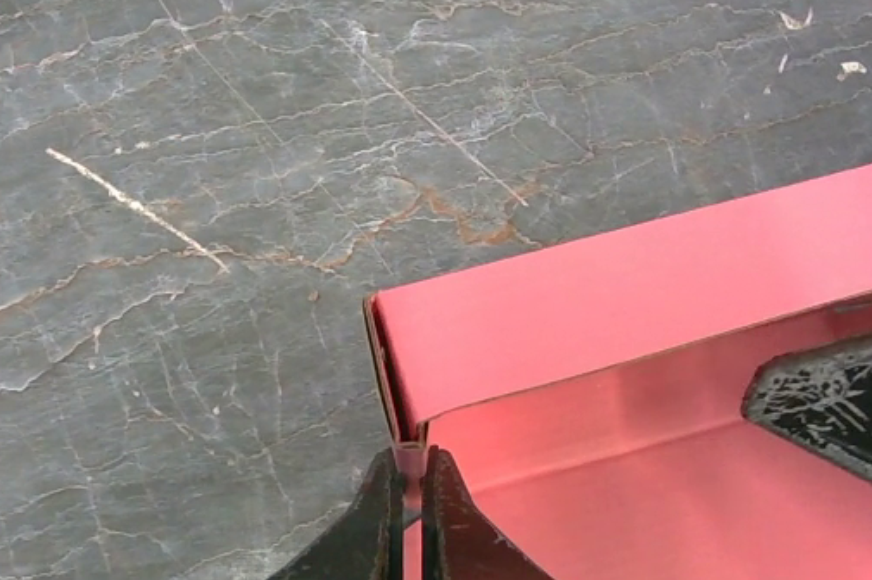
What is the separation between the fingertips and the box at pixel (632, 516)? I estimate 6.2 centimeters.
